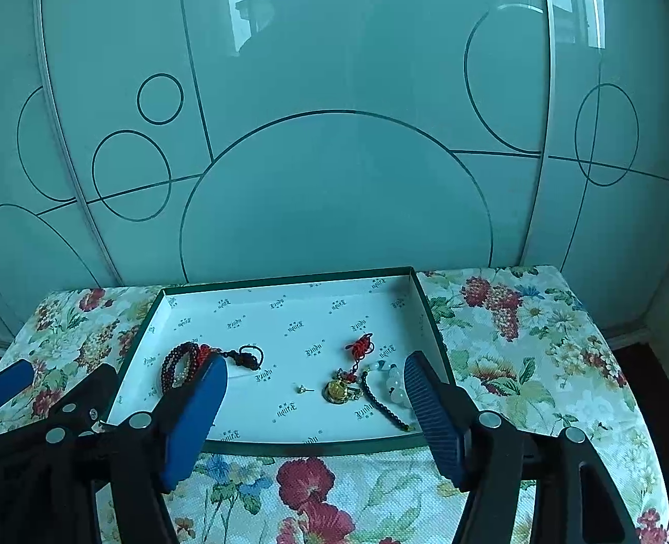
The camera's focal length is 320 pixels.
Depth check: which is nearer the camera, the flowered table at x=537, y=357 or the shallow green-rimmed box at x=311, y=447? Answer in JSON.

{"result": "shallow green-rimmed box"}

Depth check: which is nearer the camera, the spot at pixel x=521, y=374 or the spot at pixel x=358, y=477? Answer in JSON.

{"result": "spot at pixel x=358, y=477"}

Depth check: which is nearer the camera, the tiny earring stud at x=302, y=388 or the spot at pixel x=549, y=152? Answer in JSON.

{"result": "tiny earring stud at x=302, y=388"}

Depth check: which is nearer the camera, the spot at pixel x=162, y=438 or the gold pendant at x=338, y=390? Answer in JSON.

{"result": "spot at pixel x=162, y=438"}

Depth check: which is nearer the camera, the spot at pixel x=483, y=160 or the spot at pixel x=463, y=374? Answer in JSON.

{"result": "spot at pixel x=463, y=374"}

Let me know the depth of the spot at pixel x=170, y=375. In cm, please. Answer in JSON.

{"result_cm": 28.5}

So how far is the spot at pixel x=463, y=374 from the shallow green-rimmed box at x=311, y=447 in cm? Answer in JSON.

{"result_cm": 16.8}

